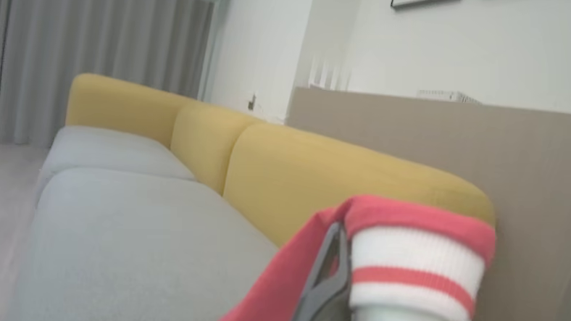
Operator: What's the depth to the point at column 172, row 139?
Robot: Depth: 2744 mm.
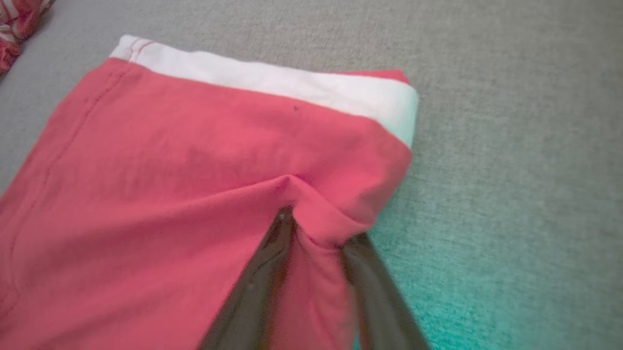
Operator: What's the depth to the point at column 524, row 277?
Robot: Depth: 84 mm.
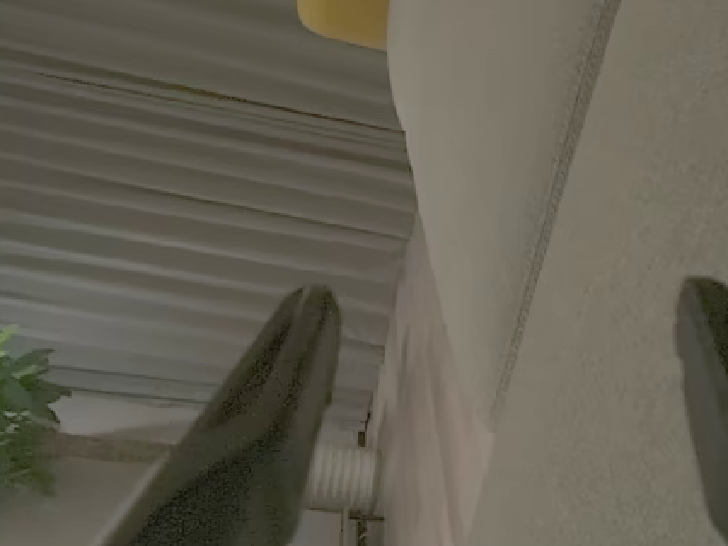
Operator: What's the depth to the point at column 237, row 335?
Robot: Depth: 4304 mm.
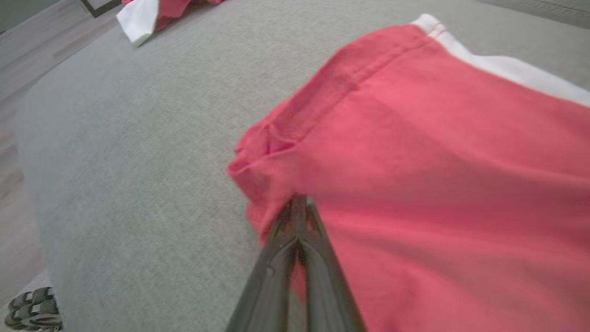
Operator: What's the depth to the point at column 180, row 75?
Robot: Depth: 229 mm.
